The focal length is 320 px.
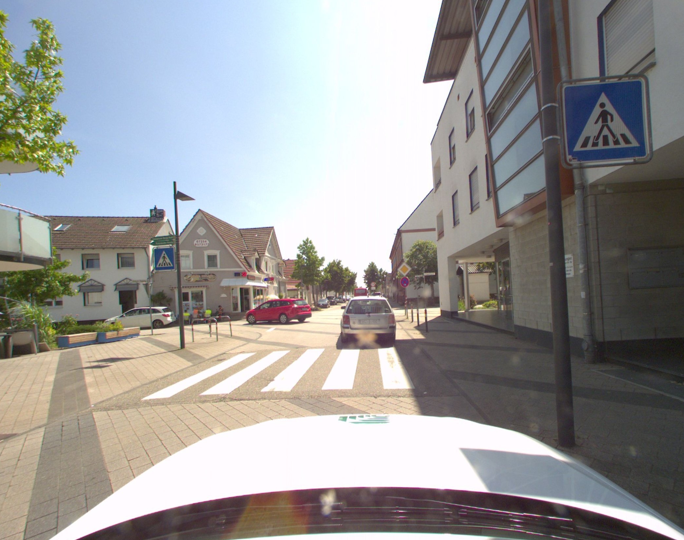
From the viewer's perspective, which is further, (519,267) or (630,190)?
(519,267)

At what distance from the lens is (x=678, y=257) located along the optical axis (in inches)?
211

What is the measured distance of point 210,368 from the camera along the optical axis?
24.0ft

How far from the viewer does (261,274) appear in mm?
30784

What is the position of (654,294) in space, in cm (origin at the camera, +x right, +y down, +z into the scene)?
(558, 44, 537)

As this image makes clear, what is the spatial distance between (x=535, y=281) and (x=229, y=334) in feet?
40.5

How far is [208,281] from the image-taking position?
27.5 meters

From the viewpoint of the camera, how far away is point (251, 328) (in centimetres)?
1703

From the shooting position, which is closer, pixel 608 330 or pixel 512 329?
pixel 608 330

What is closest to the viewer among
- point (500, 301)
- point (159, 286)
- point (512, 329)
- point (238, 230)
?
point (512, 329)

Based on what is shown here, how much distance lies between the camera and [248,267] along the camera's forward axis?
28.5 meters

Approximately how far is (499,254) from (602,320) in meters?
8.85

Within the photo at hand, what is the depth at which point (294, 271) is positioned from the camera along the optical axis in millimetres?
41867

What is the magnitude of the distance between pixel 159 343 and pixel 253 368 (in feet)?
24.8

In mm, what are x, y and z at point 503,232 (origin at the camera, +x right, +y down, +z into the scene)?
(5252, -1181, 10210)

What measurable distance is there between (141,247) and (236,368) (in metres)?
23.2

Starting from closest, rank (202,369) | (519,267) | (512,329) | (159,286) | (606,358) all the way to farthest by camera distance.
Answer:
(606,358) < (202,369) < (519,267) < (512,329) < (159,286)

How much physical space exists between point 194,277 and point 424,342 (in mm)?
23374

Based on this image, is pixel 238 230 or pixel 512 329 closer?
pixel 512 329

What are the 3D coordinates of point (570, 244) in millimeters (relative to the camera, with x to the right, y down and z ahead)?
(4550, -498, 6131)

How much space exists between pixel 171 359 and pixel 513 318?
9.61 meters

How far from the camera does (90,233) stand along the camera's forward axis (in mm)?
27523

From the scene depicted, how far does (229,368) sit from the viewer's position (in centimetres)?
712
